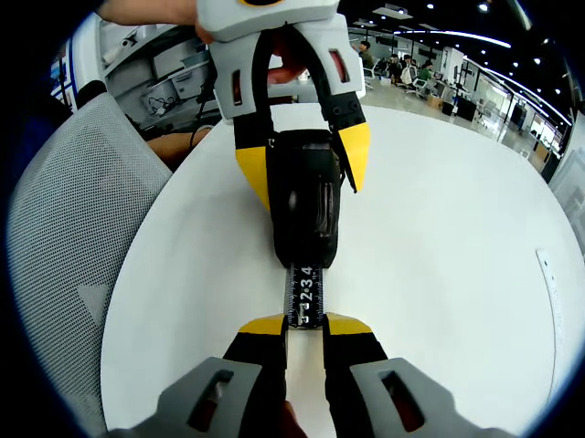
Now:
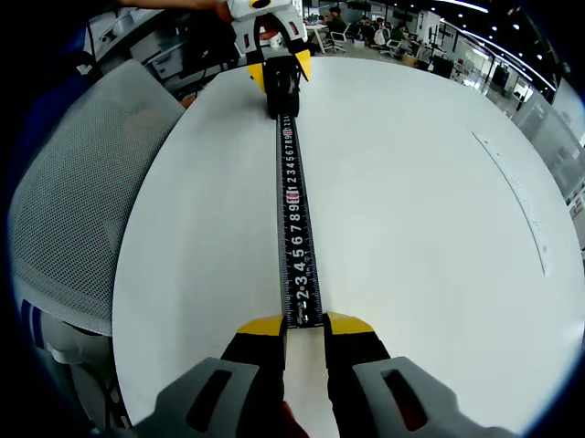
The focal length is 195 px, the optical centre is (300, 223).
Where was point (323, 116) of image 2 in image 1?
[368, 263]
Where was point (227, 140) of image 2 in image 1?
[203, 292]
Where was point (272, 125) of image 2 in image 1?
[279, 278]
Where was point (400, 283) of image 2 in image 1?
out of view
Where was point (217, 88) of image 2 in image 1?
[216, 143]
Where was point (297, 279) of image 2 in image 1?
moved
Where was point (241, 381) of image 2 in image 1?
on the gripper
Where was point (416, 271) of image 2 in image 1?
out of view
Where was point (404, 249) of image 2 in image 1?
out of view
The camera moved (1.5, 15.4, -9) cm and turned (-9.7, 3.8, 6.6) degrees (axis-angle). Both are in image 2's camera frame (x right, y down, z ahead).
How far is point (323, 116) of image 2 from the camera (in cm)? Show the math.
Same point in image 1: (368, 263)
Lens distortion: too large to triangulate
Depth by eye ≈ 24.6 cm
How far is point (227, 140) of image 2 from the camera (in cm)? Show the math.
Same point in image 1: (203, 292)
Lens distortion: too large to triangulate
Depth by eye ≈ 23.2 cm
